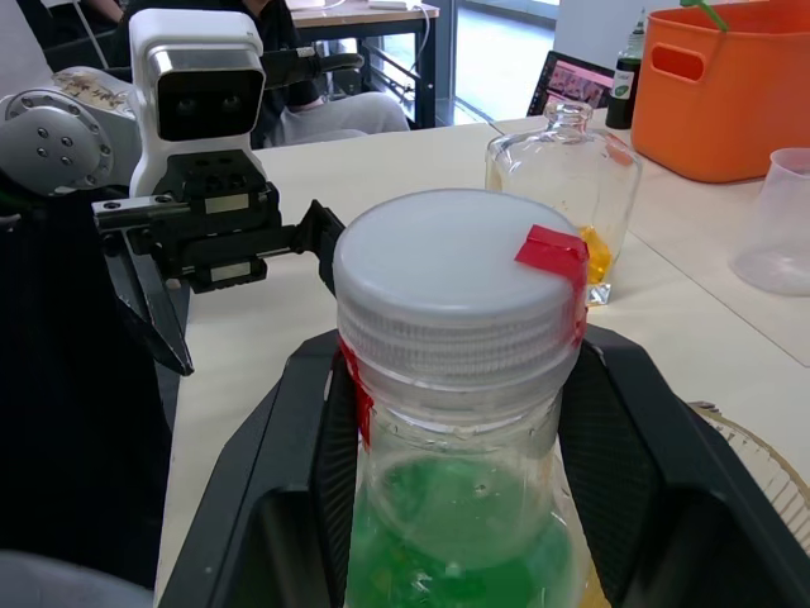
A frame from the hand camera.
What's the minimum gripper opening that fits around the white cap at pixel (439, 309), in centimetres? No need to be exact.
About 3 centimetres across.

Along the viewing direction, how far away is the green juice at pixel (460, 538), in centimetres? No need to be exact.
Somewhere near 9 centimetres.

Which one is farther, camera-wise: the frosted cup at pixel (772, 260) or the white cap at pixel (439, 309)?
The farther one is the frosted cup.

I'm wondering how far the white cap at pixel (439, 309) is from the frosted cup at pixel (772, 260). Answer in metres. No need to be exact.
~0.43 metres

